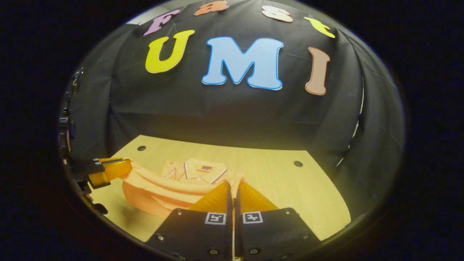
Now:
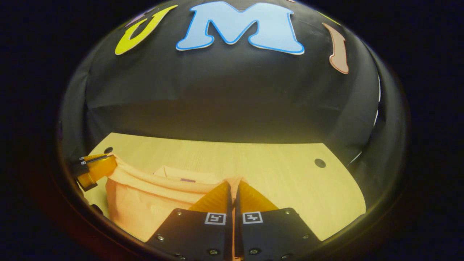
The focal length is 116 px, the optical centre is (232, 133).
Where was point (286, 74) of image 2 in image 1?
[271, 103]
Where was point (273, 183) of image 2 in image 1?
[259, 170]
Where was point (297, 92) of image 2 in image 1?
[278, 114]
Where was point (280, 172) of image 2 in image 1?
[265, 164]
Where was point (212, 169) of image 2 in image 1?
[223, 160]
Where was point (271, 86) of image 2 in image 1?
[260, 111]
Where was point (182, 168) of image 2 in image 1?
[204, 159]
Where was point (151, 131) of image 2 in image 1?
[179, 136]
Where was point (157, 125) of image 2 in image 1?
[185, 132]
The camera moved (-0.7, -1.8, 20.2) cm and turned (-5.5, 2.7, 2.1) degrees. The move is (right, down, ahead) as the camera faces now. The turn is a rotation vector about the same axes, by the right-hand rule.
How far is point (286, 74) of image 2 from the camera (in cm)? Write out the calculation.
Match in image 1: (271, 103)
Lens distortion: too large to triangulate
Depth by eye ≈ 24.6 cm
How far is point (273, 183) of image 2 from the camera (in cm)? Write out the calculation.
Match in image 1: (259, 170)
Lens distortion: too large to triangulate
Depth by eye ≈ 24.3 cm
